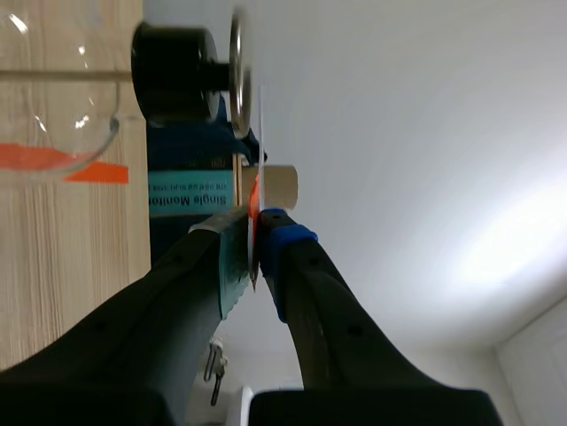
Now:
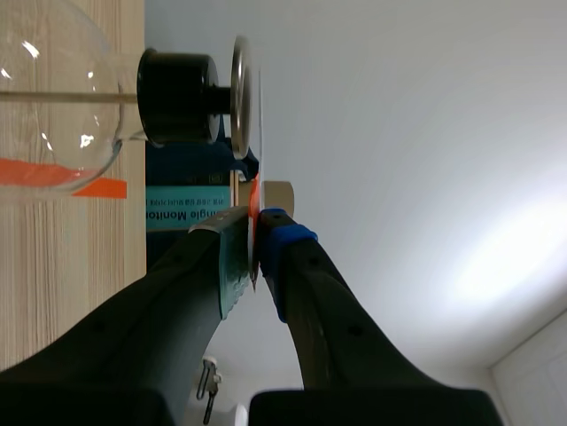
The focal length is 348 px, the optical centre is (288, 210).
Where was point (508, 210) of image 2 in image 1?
[514, 193]
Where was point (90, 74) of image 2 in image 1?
[82, 50]
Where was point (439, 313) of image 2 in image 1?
[444, 297]
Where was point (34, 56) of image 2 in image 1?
[23, 30]
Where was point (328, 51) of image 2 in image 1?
[331, 30]
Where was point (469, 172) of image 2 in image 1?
[476, 155]
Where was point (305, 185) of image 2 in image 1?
[308, 170]
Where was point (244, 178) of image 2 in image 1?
[247, 163]
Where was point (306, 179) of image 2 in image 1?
[310, 163]
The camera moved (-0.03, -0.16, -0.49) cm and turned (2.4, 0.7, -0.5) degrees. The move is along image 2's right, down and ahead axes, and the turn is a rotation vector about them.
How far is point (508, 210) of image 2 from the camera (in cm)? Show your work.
In image 1: (514, 193)
Lens distortion: small
Corrected for the turn = (514, 193) rotated by (-2.4, -0.7, 0.5) degrees = (508, 210)
Disparity in x = 508 − 508 = 0 px, too small to triangulate
Estimated depth ≈ 120.3 cm
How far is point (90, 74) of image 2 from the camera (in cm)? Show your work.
In image 1: (82, 50)
Lens distortion: small
Corrected for the turn = (82, 50) rotated by (-2.4, -0.7, 0.5) degrees = (81, 64)
Disparity in y = 64 − 74 = -10 px
Pixels from centre = 64 − 210 = -146 px
Depth = (focal length × move down − pixels from centre × move ahead) ÷ disparity = (348 × (-0.16) − (-146) × (-0.49)) ÷ (-10) = (-55.68 − 71.54) ÷ (-10) = -127.22 ÷ (-10) = 12.7 cm
